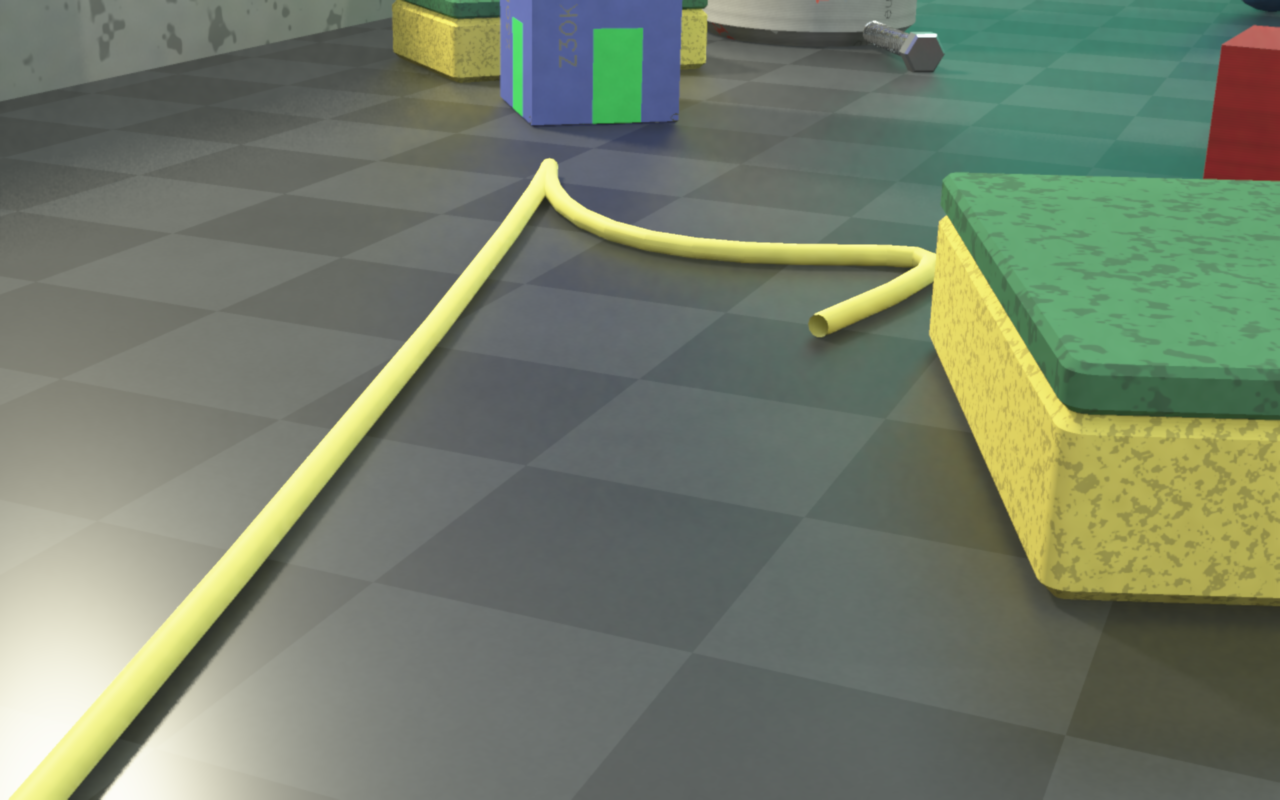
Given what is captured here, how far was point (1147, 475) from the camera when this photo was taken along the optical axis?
7.42 inches

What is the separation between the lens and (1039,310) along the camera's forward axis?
0.204 metres

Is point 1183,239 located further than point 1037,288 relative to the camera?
Yes

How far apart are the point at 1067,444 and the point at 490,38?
0.360m

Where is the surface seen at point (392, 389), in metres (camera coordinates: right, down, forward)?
(-0.037, -0.002, 0.250)

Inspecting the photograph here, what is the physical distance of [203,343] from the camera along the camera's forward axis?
277mm

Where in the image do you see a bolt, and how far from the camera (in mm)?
(910, 47), 554 mm

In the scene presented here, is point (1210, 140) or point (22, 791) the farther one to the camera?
point (1210, 140)

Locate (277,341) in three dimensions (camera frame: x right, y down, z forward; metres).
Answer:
(-0.060, -0.010, 0.278)

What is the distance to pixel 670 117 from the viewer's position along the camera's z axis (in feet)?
1.520

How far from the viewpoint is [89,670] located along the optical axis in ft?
0.575

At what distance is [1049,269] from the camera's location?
22.1 cm

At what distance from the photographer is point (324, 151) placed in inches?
16.53

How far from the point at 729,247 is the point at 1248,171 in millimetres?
147

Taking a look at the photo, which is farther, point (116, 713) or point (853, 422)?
point (853, 422)

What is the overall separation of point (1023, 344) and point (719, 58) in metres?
0.381

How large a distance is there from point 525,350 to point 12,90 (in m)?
0.266

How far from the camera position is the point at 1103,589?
193mm
